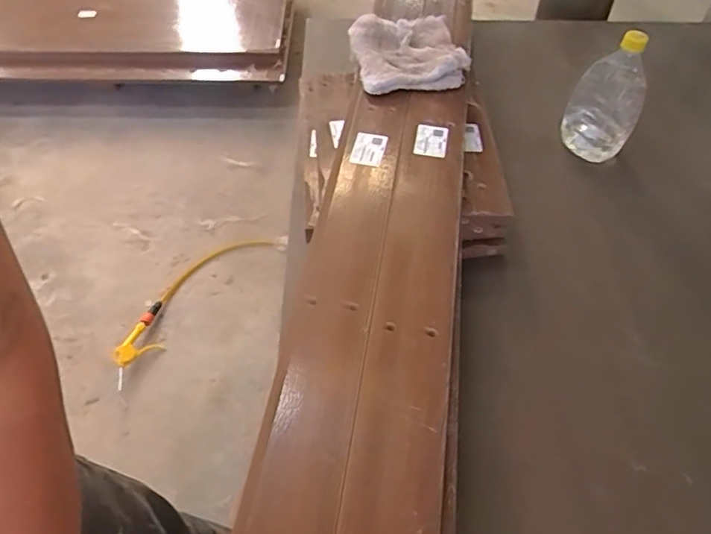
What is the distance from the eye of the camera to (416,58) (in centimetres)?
80.7

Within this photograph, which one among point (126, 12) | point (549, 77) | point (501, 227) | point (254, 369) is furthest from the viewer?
point (126, 12)

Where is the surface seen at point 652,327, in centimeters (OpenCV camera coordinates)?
(35.0, 7.1, 65.9)

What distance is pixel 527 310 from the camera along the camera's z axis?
69.6cm

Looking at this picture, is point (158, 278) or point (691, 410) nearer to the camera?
point (691, 410)

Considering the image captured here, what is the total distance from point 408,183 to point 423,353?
244mm

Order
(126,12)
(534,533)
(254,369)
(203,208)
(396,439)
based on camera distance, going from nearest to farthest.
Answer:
(396,439), (534,533), (254,369), (203,208), (126,12)

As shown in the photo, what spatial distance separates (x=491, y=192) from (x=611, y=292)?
7.65 inches

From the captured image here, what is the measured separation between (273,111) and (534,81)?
101.6 centimetres

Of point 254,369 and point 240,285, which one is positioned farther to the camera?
point 240,285

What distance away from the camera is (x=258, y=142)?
5.878ft

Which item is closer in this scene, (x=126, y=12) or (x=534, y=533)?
(x=534, y=533)

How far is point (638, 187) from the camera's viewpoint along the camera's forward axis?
2.908 feet

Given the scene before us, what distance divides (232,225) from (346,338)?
111.2 cm

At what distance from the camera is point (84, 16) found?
190.2cm

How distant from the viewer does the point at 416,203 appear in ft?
2.212

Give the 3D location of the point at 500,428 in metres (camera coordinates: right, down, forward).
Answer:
(0.161, 0.179, 0.621)

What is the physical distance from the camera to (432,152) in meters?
0.726

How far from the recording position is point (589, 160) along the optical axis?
0.888 metres

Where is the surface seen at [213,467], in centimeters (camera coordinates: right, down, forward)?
(-30.1, 42.4, 118.6)

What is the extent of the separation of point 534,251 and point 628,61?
0.991 ft

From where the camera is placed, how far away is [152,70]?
5.753 ft

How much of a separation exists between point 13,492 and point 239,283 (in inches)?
48.11
